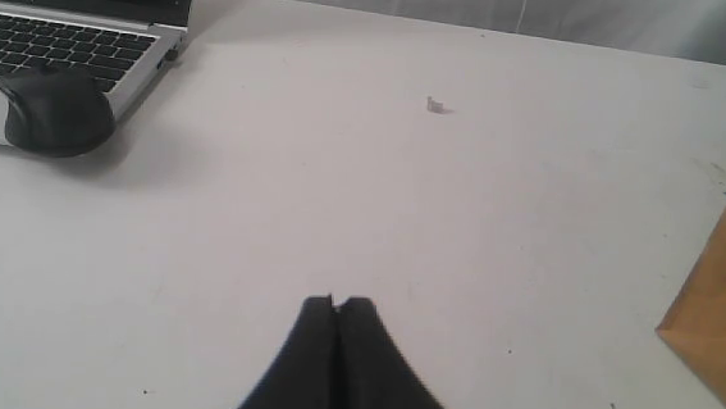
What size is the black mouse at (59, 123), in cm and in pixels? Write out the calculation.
Real span ≈ 6.1 cm
Edges: (51, 68), (64, 157)
Span in the image = √((64 − 51)² + (157 − 68)²) = 90 px
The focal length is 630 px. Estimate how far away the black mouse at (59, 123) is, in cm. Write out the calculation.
Distance = focal length × real span / span in the image = 630 × 6.1 / 90 = 42.7 cm
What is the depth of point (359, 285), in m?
0.365
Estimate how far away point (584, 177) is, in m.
0.471
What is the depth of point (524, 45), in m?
0.643
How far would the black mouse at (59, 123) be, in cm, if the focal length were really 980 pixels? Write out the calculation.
Distance = focal length × real span / span in the image = 980 × 6.1 / 90 = 66.4 cm
